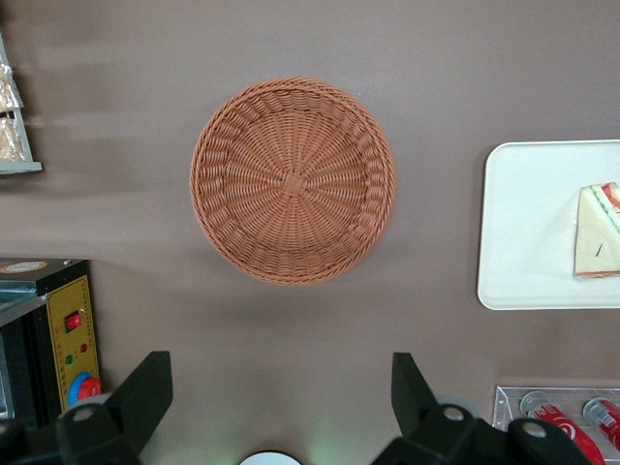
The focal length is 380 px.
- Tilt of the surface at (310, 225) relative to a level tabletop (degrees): 1
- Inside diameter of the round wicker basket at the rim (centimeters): 27.4
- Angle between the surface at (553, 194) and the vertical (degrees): 90
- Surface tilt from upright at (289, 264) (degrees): 40
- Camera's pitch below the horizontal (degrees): 79
